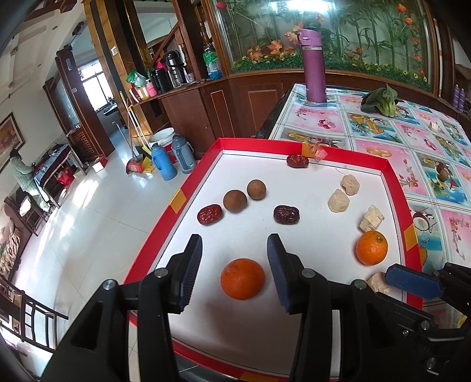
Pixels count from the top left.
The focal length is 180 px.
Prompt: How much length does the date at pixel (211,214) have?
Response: About 2.8 cm

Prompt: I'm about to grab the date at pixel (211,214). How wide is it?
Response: About 1.9 cm

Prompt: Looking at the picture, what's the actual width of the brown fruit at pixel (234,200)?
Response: About 2.5 cm

